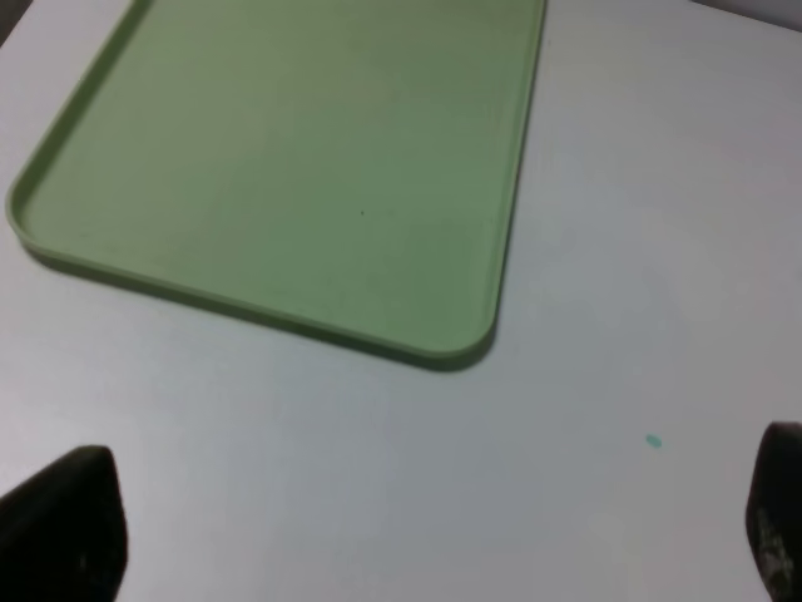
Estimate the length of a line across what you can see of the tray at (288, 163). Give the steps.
True size ≈ 26.1 cm
Opposite edges: (59, 114), (515, 188)
Apparent size = √((515 - 59)² + (188 - 114)²) = 462 px
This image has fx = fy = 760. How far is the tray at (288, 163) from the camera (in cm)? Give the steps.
Depth = focal length × true size / apparent size = 760 × 26.1 / 462 = 42.9 cm
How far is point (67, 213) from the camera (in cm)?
40.0
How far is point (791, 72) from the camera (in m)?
0.55
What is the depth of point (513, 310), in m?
0.41
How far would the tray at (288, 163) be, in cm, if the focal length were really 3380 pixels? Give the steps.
Depth = focal length × true size / apparent size = 3380 × 26.1 / 462 = 190.9 cm
